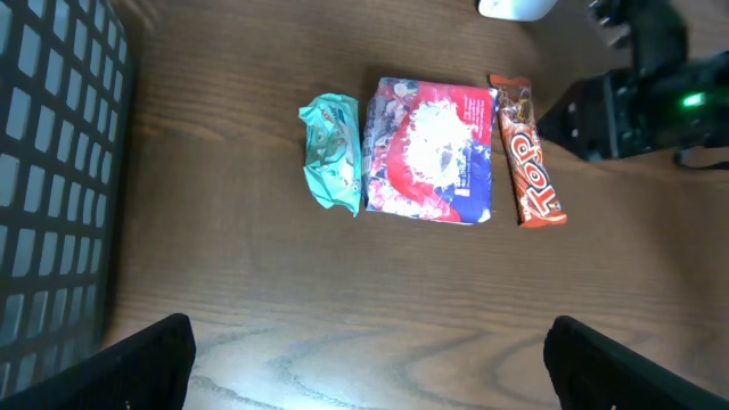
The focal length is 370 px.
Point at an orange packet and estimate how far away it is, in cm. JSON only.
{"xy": [540, 206], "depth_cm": 39.3}
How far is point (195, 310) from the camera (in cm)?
34.6
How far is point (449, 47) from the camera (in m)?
0.431
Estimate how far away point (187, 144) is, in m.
0.369
